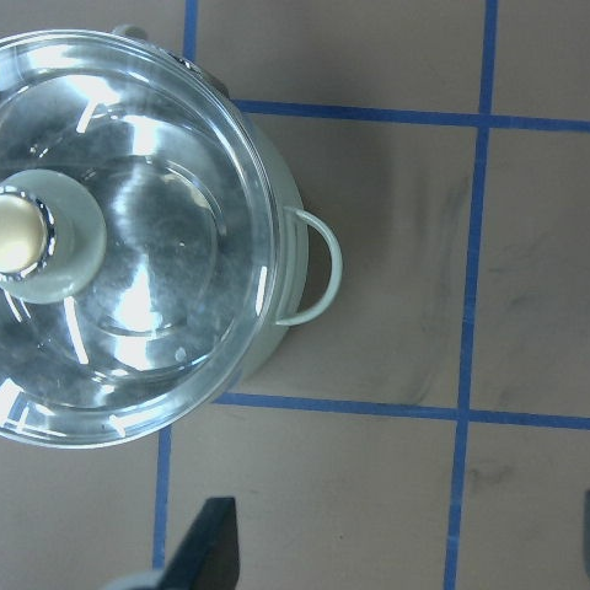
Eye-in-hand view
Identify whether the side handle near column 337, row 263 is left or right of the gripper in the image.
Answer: left
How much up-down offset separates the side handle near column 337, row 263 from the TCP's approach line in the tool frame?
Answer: 0.060 metres up
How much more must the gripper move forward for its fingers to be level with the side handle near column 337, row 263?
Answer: about 0.202 metres
